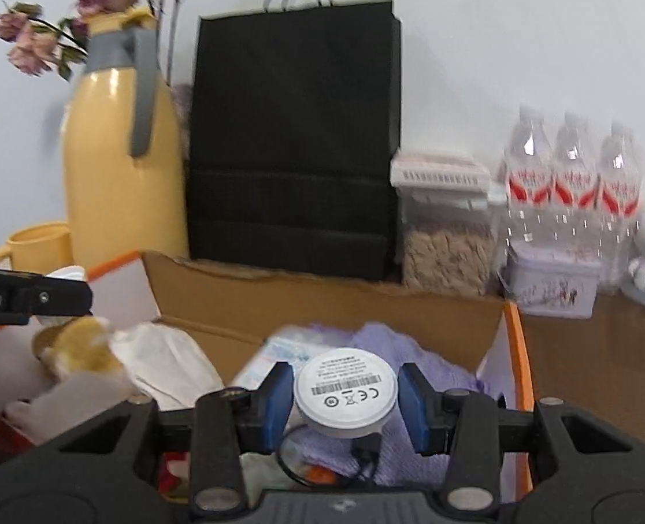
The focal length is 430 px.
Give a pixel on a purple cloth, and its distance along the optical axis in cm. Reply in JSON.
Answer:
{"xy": [392, 346], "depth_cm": 27.8}

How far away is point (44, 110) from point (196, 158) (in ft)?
1.582

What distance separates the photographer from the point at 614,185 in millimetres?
435

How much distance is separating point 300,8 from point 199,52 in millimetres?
141

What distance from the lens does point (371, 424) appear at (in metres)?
0.124

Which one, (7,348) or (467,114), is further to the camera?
(467,114)

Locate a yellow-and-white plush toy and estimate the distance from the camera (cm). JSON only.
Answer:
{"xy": [77, 346], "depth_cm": 25.1}

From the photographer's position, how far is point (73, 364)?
23.9 cm

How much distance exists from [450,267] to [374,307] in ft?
0.537

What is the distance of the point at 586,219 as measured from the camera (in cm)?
45.6

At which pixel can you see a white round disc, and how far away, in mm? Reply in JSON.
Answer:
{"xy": [345, 389], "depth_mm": 135}

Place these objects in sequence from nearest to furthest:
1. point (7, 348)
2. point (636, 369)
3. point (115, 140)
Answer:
point (7, 348) → point (636, 369) → point (115, 140)

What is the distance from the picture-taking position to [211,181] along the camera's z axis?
0.519 m

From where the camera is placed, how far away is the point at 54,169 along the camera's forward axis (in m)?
0.731

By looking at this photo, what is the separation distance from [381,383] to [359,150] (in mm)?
355

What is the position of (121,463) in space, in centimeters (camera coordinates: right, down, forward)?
(-3.5, 3.5, 6.3)

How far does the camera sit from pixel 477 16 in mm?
468

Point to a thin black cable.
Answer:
(292, 475)

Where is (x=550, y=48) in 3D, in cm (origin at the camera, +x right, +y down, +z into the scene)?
(29.2, -28.1, 45.2)

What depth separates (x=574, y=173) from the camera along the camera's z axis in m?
0.451

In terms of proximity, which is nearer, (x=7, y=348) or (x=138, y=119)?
(x=7, y=348)
